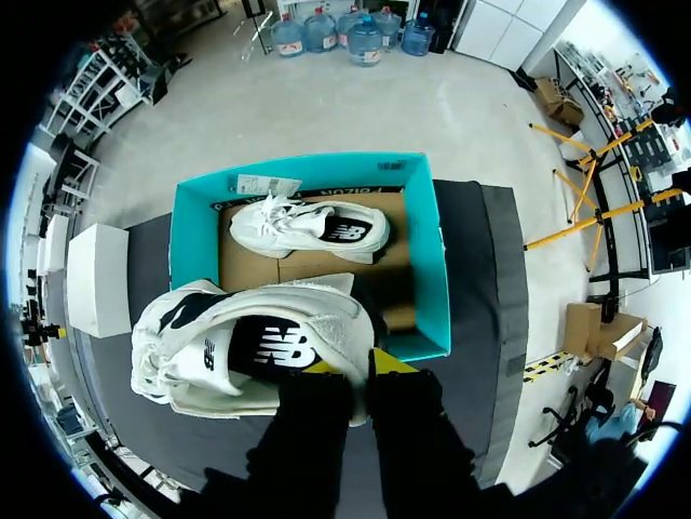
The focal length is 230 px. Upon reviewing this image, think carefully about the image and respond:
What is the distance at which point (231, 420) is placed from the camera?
1.256 ft

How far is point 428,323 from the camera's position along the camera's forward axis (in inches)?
13.44

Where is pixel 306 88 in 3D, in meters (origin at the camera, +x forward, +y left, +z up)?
(1.320, 0.430, 1.374)

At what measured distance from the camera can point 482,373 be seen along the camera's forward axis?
418mm

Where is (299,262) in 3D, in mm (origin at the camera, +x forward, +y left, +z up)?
(416, 117, 7)

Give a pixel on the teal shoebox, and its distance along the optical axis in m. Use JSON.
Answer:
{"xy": [432, 261], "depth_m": 0.308}

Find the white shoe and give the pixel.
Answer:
(249, 350)

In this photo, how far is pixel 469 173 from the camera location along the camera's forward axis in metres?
1.30

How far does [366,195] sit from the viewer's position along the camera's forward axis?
16.76 inches

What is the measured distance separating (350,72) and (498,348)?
201.6 cm

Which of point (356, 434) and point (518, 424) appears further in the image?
point (518, 424)

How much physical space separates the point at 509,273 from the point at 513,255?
4.4cm

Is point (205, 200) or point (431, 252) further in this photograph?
point (205, 200)

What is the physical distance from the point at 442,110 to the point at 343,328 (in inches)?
71.87

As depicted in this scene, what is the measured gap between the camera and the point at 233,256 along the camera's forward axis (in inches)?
16.09

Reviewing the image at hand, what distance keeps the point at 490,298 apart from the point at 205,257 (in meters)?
0.59

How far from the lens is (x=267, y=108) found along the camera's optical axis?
1.29 metres

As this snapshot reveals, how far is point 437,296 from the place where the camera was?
0.30m

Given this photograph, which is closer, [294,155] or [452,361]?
[452,361]
